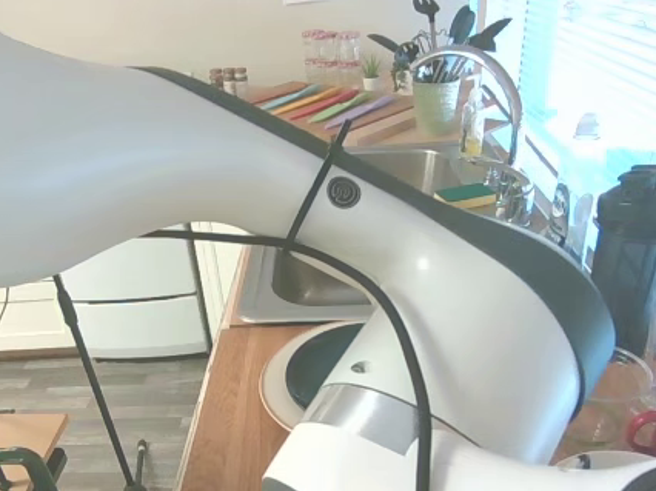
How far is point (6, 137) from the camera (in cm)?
21.6
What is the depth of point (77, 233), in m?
0.252
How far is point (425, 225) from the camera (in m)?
0.258
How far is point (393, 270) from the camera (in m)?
0.269
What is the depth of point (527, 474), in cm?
18.3
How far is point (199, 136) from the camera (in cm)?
25.0
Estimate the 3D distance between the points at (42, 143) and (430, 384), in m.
0.167
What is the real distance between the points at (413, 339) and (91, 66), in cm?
16.9
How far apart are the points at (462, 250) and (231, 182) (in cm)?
10.3
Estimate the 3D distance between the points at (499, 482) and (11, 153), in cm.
19.9
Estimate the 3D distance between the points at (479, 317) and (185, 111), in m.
0.145
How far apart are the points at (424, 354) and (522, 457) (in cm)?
5.3
